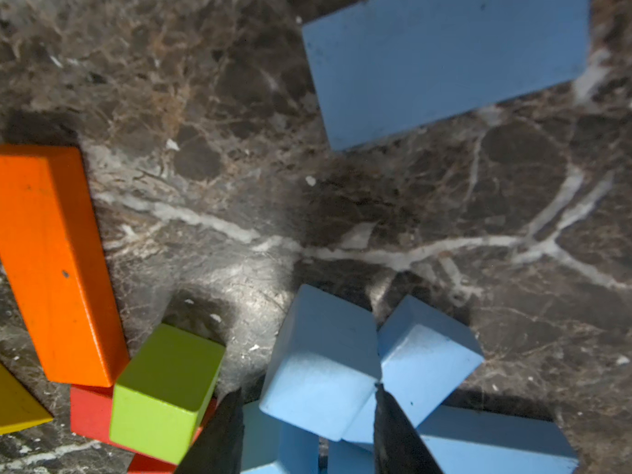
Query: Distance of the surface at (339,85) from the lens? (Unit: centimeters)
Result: 7.5
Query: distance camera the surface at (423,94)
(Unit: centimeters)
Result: 7.6
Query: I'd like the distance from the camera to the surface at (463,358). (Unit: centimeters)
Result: 10.6
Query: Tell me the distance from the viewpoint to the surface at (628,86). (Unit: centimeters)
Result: 8.5
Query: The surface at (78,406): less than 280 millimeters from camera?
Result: Yes.
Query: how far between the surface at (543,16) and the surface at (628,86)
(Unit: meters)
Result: 0.039
